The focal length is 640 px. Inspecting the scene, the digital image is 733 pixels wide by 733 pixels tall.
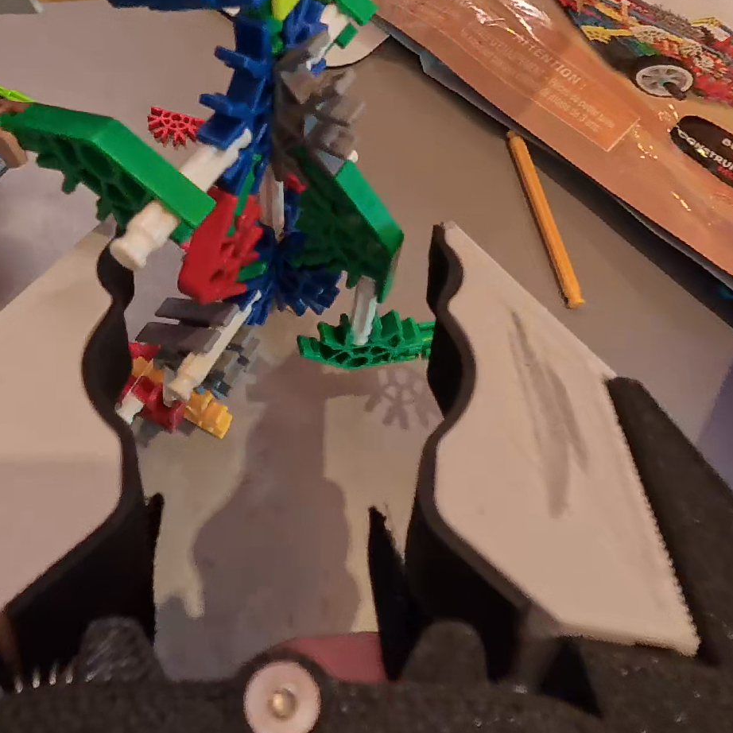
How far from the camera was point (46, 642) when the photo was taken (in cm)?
6.5

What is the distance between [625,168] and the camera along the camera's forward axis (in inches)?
10.89

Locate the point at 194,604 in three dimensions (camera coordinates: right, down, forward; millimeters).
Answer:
(-52, 68, 193)

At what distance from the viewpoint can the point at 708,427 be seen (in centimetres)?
26.3

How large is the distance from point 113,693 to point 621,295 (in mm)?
260

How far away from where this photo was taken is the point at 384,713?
55 mm

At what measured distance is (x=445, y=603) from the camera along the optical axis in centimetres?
7.9

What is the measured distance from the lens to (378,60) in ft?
0.945

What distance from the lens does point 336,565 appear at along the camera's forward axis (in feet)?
0.683

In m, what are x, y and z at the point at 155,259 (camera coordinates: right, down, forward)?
(-0.079, -0.041, 0.225)

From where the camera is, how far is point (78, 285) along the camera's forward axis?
0.334 feet

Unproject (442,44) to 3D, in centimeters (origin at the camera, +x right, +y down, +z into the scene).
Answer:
(3.3, -14.8, 28.2)

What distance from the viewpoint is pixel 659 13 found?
338 millimetres
